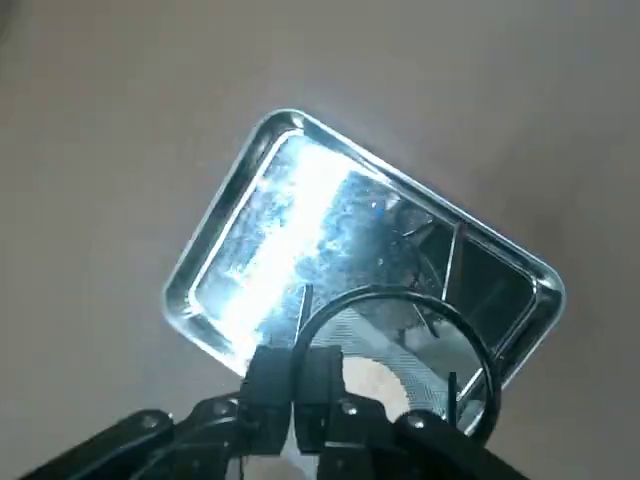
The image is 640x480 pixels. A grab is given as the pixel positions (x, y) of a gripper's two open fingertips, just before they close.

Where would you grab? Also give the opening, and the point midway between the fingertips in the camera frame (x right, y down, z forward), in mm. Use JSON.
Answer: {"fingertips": [[354, 175], [379, 141]], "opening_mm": 32, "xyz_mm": [34, -66, 299]}

